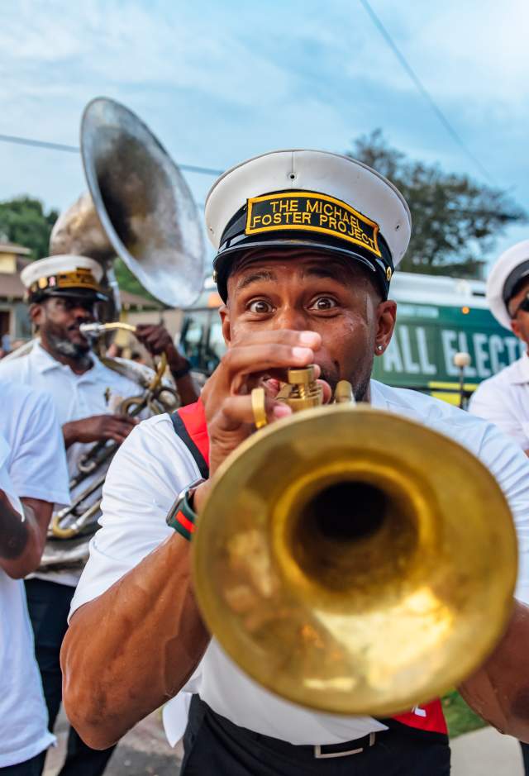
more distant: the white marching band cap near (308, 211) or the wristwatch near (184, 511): The white marching band cap.
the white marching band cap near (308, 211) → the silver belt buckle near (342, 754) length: 59.5 centimeters.
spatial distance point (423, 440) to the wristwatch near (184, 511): 24.1 centimeters.
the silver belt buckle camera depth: 114.5 centimeters.
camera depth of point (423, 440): 86.4 centimeters.
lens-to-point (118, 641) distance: 100.8 centimeters.
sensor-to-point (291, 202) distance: 117.3 centimeters.
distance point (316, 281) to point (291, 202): 9.6 centimeters.
